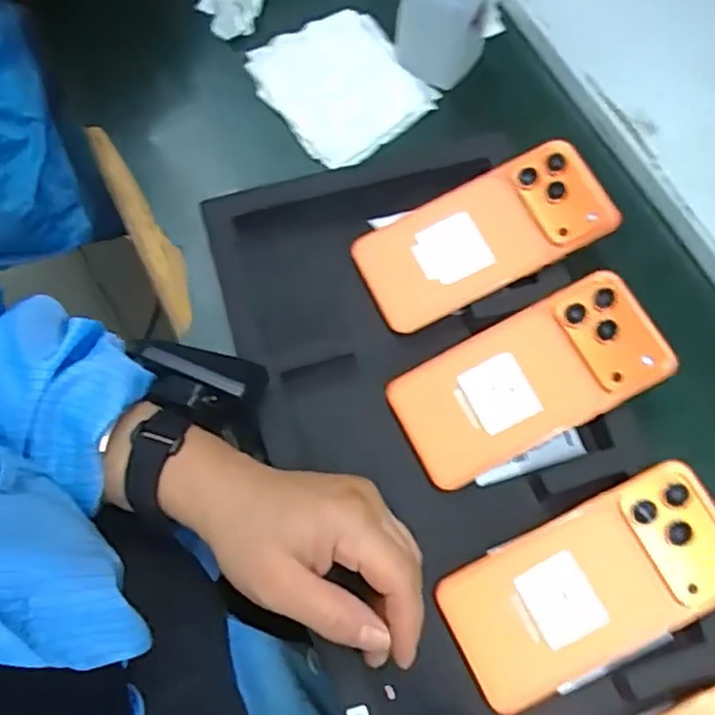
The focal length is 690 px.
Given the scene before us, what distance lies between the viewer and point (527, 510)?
1.373ft

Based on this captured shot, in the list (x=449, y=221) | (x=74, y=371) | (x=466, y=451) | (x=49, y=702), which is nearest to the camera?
(x=49, y=702)

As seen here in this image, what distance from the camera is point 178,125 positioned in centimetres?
53.6

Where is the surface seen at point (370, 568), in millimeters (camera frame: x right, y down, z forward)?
(6, 99, 325)

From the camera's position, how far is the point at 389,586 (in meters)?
0.326

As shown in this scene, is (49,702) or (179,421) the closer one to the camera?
(49,702)

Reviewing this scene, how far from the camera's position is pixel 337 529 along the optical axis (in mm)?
324

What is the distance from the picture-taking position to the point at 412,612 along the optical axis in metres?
0.332

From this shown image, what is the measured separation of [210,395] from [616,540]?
9.52 inches

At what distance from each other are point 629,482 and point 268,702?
0.291m

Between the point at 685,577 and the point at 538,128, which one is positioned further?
the point at 538,128

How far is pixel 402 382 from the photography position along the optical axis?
437 mm

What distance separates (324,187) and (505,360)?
17.1 cm

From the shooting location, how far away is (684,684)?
1.229 feet

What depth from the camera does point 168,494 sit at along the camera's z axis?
0.354 m

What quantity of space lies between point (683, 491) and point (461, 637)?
0.150 m

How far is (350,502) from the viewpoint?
32.9cm

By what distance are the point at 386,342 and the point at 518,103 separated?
0.685 ft

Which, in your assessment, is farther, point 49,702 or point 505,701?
point 505,701

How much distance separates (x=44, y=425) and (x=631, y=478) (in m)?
0.324

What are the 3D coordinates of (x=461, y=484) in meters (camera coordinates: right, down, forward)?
(0.063, 0.077, 0.419)

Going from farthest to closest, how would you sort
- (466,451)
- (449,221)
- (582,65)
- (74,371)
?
1. (582,65)
2. (449,221)
3. (466,451)
4. (74,371)

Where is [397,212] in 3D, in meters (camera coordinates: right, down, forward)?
(0.028, -0.101, 0.482)
